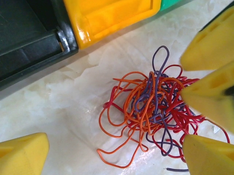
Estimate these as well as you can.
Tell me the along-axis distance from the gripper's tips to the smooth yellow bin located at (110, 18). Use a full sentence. Depth-wise, along the approach, the smooth yellow bin located at (110, 18) lies in front of the fingers by 9.6cm.
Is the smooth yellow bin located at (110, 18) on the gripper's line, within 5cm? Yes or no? No
